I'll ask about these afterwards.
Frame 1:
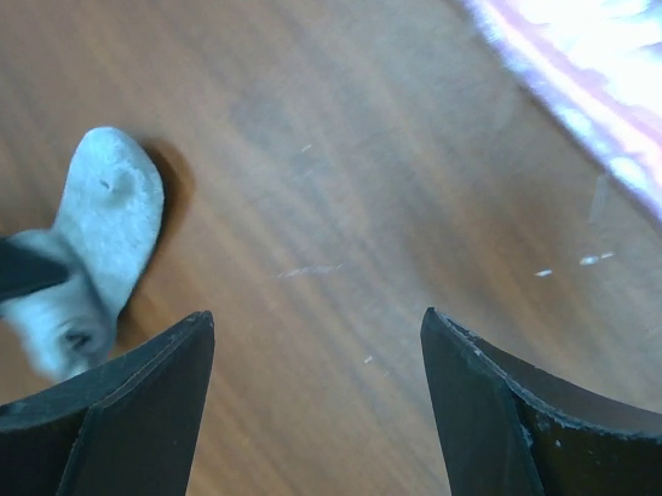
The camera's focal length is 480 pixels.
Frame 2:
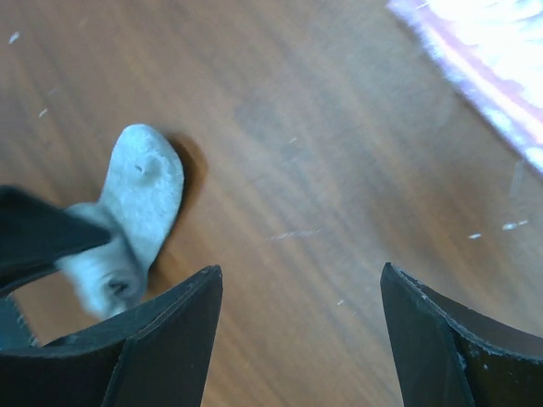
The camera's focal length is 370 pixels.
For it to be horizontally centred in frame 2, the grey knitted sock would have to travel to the right.
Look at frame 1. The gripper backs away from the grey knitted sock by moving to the right.
